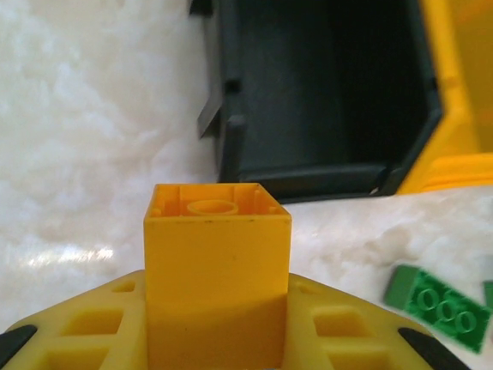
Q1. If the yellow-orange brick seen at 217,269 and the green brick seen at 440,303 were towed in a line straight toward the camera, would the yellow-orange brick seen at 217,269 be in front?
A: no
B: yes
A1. B

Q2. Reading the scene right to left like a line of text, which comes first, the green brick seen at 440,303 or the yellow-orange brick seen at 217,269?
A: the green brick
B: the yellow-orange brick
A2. A

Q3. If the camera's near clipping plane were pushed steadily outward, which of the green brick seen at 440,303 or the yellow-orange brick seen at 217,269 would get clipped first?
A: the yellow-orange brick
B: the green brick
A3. A

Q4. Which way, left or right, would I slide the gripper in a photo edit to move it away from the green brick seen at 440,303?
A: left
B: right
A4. A

